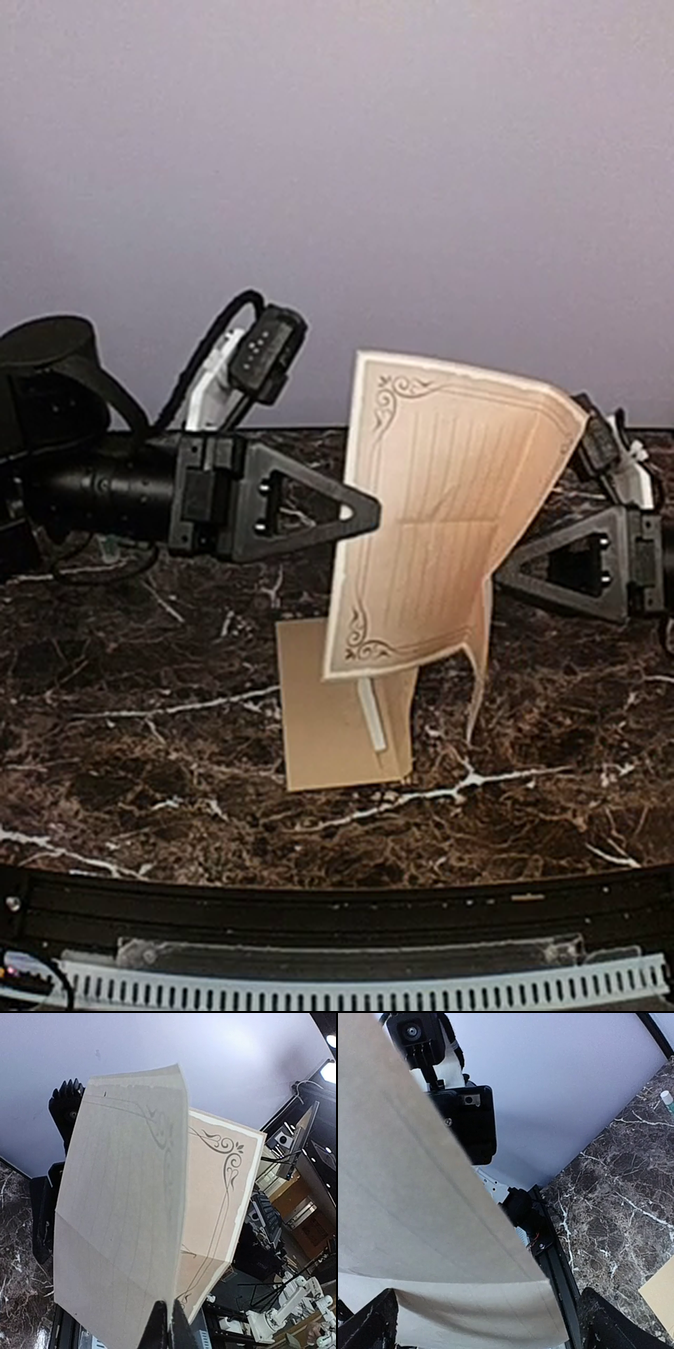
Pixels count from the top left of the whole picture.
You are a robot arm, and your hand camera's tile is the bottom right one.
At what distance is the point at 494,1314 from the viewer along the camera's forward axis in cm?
9.2

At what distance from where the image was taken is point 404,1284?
0.278ft

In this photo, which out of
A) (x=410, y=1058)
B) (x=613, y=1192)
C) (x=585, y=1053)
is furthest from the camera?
(x=585, y=1053)

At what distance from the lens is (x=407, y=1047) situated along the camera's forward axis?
152 millimetres

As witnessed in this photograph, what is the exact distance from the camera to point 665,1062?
25.36 inches

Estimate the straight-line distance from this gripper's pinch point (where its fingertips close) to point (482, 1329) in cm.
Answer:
2.1

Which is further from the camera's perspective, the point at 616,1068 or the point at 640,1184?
the point at 616,1068

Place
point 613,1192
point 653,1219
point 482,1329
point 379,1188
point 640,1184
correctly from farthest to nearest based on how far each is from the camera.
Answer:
point 613,1192
point 640,1184
point 653,1219
point 482,1329
point 379,1188

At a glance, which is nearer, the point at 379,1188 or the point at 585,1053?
the point at 379,1188

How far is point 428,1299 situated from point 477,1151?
0.480 feet

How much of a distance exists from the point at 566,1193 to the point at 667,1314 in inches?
17.76

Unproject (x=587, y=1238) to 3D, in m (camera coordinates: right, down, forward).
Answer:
(0.183, 0.128, 0.505)

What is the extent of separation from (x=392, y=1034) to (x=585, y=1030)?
0.70 meters

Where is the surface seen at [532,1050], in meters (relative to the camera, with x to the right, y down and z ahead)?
(0.087, -0.394, 0.652)

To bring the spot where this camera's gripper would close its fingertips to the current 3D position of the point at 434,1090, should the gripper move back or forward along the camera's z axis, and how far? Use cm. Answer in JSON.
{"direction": "forward", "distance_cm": 10.6}

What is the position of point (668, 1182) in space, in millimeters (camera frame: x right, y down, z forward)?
(332, 3, 413)

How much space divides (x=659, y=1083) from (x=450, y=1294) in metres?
0.82

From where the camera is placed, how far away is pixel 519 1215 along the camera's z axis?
23.10 inches

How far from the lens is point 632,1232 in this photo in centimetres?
41.7

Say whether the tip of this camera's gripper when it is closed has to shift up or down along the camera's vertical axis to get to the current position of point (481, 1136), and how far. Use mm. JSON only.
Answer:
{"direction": "up", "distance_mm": 91}

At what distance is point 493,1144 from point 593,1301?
0.16m

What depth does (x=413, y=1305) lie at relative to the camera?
9.3 cm

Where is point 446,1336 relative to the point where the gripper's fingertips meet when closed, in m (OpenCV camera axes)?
(-0.023, 0.031, 0.013)

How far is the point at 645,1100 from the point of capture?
63.4 centimetres

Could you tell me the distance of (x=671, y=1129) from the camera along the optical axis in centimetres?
48.3

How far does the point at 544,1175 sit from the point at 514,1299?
0.74 m

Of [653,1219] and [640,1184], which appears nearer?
[653,1219]
